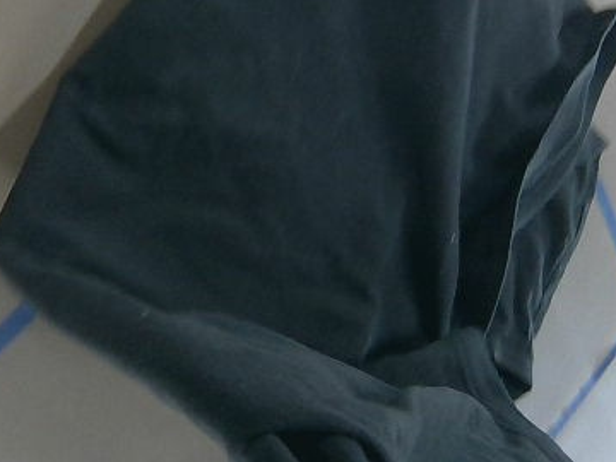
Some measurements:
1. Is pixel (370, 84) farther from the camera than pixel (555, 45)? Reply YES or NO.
NO
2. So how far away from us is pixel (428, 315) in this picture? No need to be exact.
488 millimetres
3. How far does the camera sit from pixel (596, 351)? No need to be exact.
640 millimetres
